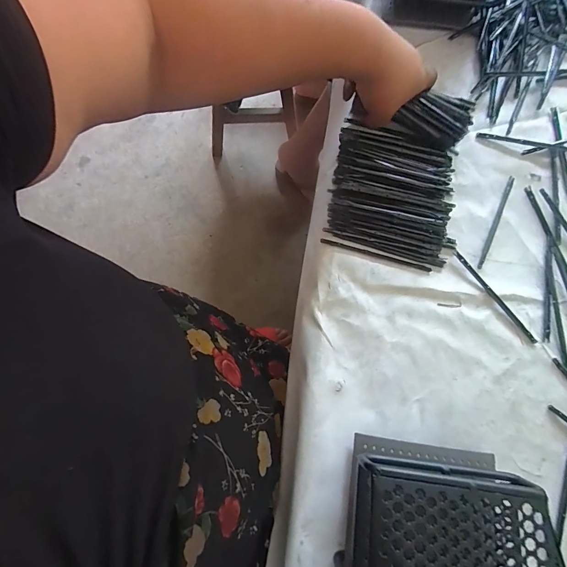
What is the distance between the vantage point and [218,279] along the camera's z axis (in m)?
0.92

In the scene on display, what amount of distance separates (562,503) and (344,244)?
34.3cm

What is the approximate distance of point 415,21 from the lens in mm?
475

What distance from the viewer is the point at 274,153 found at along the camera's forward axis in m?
0.98

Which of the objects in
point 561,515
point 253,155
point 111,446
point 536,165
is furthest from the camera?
point 253,155

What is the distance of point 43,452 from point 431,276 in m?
0.38

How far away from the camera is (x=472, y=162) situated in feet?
1.40

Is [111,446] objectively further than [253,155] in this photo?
No

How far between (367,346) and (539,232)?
25.4cm

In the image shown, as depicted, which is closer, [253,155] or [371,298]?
[371,298]

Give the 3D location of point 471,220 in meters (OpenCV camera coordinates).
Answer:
(0.231, -0.078, 0.413)

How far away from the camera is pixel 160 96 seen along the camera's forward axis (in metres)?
0.29

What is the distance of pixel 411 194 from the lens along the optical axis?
39.4 cm

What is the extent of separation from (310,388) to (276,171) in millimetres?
740

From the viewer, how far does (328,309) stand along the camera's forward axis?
388mm

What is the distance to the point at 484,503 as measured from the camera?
0.27m

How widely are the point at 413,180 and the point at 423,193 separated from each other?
0.063 feet

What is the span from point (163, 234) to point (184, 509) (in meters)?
0.81

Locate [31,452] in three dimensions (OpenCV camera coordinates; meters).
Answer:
(-0.110, 0.074, 0.147)

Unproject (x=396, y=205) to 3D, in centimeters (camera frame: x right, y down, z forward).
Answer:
(13.2, -9.1, 39.1)

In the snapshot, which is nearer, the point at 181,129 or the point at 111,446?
the point at 111,446

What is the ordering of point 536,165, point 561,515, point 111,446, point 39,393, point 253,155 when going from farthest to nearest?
1. point 253,155
2. point 536,165
3. point 561,515
4. point 111,446
5. point 39,393

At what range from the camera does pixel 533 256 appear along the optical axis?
0.40 metres
